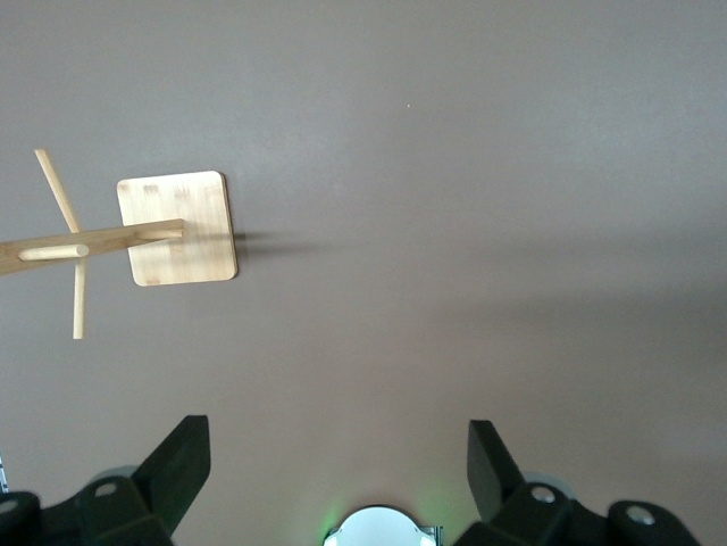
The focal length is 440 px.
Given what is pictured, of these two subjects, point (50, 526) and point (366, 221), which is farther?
point (366, 221)

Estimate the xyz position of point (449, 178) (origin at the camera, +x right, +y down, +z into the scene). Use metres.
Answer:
(0.117, -0.142, 0.626)

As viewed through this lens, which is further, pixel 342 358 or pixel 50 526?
pixel 342 358

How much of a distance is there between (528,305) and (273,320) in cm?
38.8

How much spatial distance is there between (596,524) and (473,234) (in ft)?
1.843

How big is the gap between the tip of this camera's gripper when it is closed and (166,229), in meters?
0.491

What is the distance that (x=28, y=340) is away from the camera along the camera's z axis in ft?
2.327

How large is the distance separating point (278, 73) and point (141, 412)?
577 mm

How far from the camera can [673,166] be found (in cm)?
60.9

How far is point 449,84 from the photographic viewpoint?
0.602 meters

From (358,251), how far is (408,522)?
1.505ft

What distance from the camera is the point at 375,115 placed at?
61.5 centimetres

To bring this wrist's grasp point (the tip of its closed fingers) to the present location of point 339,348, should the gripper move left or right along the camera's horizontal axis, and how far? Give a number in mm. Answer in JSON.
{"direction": "left", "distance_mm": 33}

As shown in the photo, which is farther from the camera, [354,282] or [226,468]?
[226,468]

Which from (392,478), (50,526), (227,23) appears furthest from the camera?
(392,478)

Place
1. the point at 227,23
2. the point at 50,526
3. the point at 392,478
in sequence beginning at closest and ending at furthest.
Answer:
the point at 50,526 < the point at 227,23 < the point at 392,478

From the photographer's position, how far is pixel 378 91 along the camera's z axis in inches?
23.96

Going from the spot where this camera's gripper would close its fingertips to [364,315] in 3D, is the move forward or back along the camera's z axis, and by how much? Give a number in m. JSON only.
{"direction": "forward", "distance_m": 0.508}

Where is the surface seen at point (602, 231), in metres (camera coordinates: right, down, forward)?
(0.339, -0.067, 0.630)

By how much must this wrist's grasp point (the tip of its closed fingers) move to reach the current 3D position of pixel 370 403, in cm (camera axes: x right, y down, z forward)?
(1.6, 13.7, 53.5)

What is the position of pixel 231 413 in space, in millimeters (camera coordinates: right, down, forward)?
(-222, 221, 715)

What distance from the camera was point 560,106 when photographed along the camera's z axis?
60.1cm

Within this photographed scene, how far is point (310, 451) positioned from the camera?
72.2cm

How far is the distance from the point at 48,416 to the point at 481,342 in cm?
72.6

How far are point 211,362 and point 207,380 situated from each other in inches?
1.28

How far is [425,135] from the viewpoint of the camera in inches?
24.29

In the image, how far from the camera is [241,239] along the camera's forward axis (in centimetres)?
65.9
